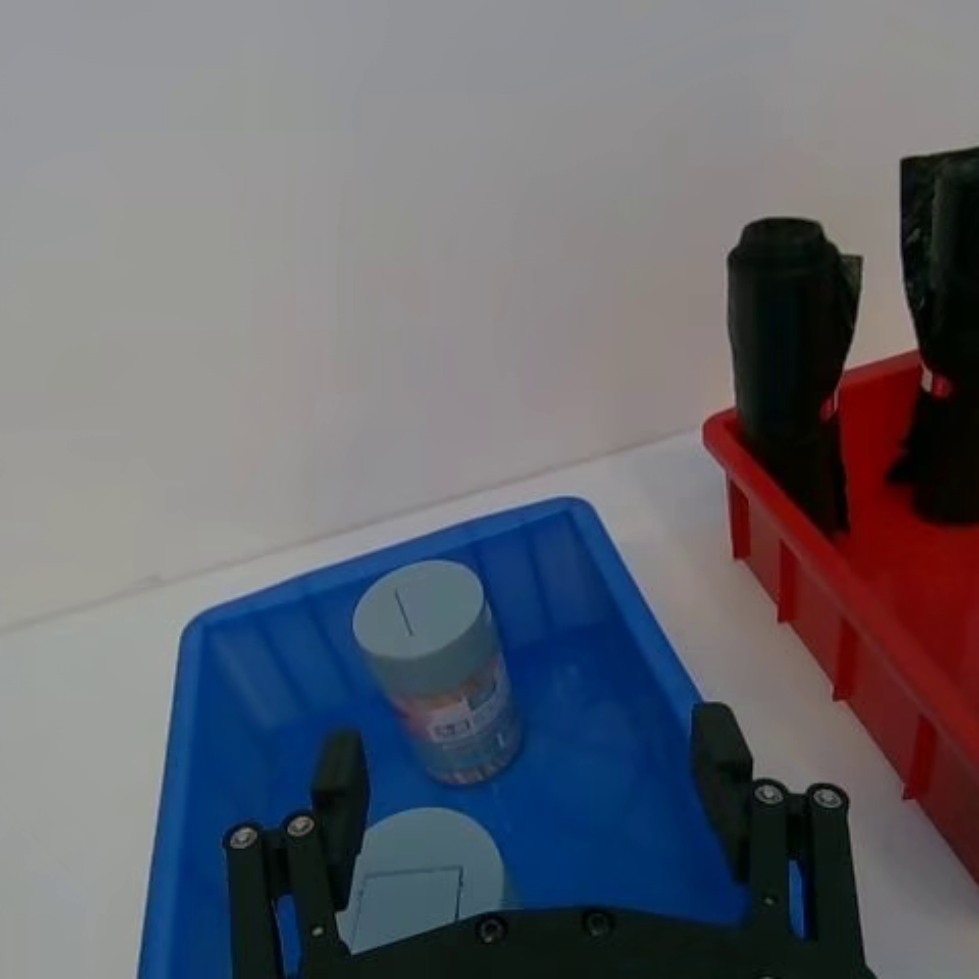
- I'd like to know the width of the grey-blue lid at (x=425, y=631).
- about 4.5 centimetres
